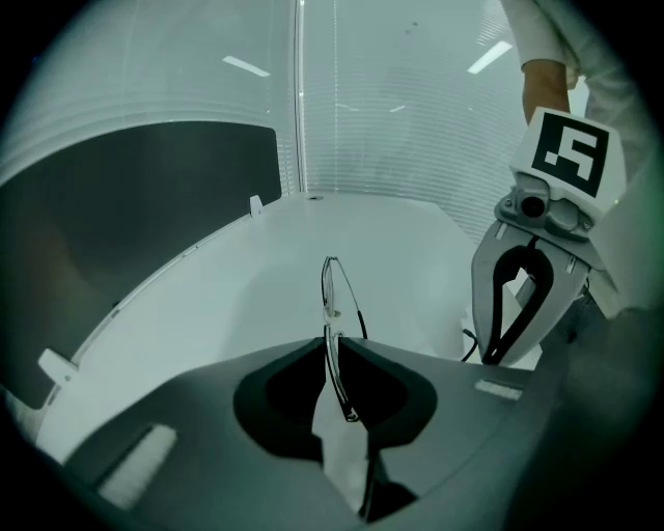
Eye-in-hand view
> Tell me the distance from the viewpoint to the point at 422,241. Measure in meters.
0.298m
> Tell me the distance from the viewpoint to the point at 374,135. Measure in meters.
0.524m
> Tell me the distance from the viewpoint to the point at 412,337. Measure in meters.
0.138m
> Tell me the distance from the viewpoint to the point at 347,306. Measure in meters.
0.173m
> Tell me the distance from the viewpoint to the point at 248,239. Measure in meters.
0.305m
